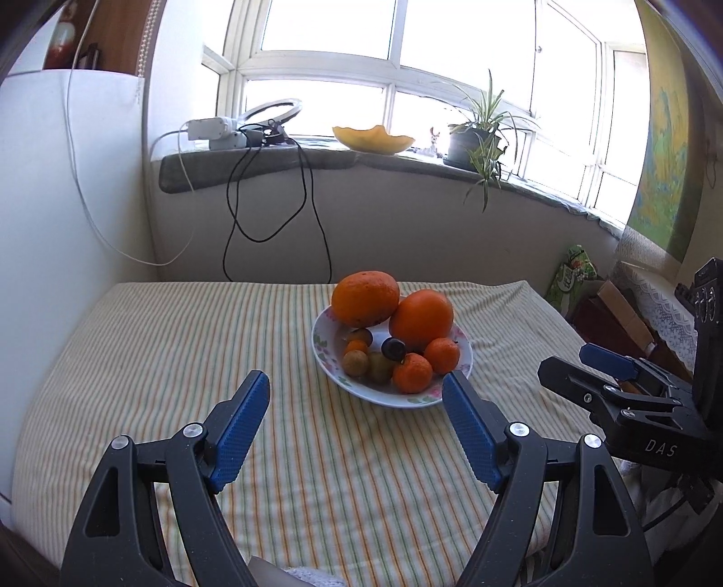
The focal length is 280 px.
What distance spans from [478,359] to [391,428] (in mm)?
154

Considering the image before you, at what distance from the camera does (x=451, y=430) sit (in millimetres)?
228

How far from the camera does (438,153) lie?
1.092 m

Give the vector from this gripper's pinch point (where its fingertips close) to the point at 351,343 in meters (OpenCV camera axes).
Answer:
(-0.005, 0.009, 0.149)

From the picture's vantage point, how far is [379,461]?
0.199 m

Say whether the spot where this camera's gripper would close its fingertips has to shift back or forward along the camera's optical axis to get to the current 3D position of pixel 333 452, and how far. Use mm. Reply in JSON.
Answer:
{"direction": "forward", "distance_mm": 72}

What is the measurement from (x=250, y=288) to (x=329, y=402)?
0.721ft

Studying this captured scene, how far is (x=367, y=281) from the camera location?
27.4cm

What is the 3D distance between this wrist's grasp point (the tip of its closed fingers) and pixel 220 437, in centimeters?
7.4

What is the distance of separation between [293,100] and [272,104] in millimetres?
83

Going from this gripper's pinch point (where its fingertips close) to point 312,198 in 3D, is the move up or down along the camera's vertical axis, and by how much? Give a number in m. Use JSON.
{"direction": "up", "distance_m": 0.235}

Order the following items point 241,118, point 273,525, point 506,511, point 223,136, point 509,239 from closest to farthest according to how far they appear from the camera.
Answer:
point 506,511
point 273,525
point 223,136
point 509,239
point 241,118

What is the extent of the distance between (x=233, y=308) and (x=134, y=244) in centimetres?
32.4

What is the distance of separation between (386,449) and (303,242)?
1.510ft

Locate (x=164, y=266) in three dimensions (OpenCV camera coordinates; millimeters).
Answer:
(-442, -78, 525)

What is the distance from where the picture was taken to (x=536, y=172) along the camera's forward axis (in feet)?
4.284

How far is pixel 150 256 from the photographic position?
1.623ft

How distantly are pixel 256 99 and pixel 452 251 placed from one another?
1.079 m

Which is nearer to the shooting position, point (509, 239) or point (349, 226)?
point (349, 226)

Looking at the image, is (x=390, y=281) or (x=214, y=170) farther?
(x=214, y=170)

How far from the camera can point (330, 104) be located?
1.026 meters

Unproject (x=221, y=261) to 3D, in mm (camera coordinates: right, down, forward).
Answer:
(-293, -85, 550)

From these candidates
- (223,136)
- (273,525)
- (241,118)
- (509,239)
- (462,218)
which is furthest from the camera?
(241,118)

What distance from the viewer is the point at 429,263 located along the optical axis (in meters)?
0.655

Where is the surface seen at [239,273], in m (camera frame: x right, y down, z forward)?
(-0.259, -0.059, 0.575)

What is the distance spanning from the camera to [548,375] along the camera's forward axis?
123mm
